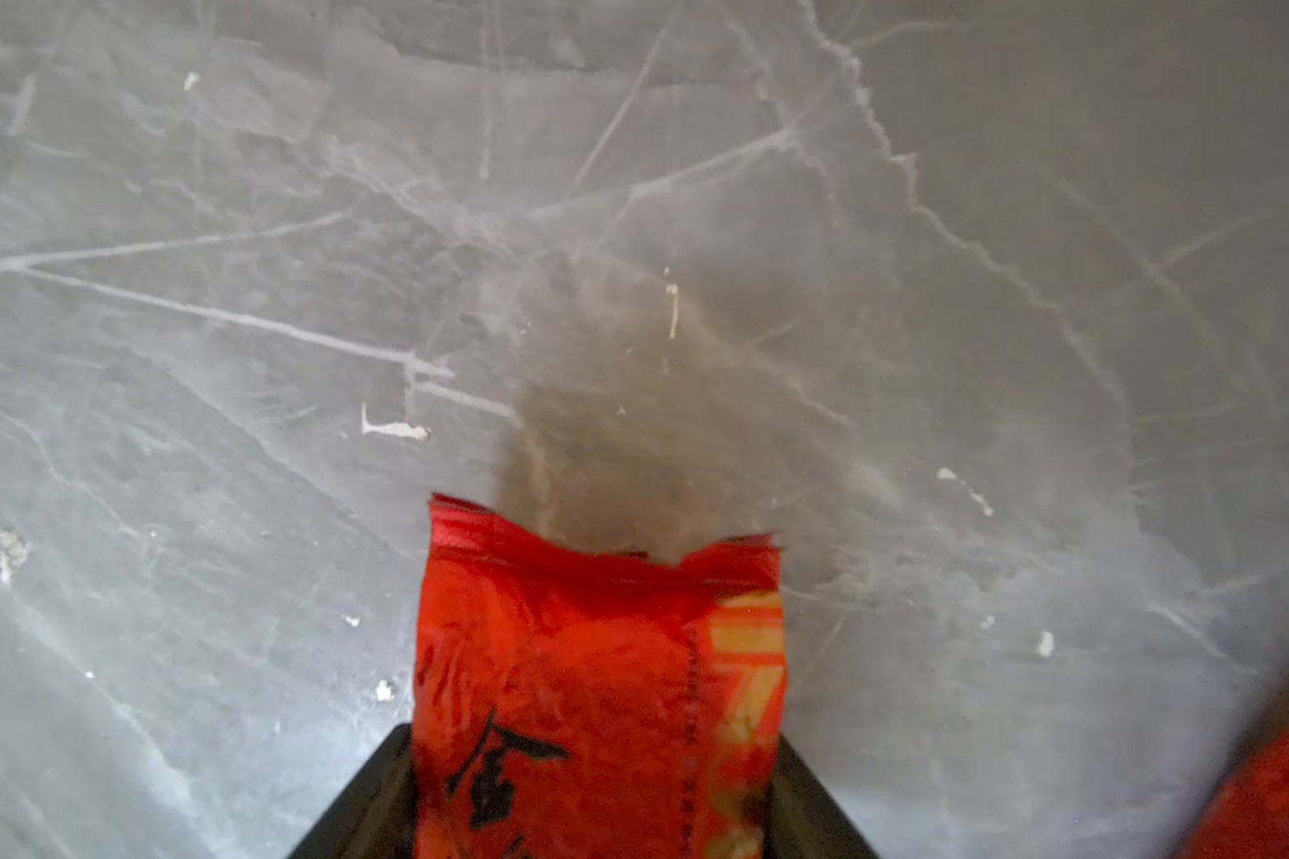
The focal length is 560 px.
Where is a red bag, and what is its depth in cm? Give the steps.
Location: (562, 725)
Edges: (415, 711), (778, 737)
Span in the image = √((778 − 415)² + (737 − 711)²) = 364 px
Actual span ≈ 5.2 cm
Distance from the camera = focal length × actual span ÷ span in the image = 560 × 5.2 ÷ 364 = 8.0 cm
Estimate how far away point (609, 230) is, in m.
0.101
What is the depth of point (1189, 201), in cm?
9.4
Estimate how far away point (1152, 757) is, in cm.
10.4
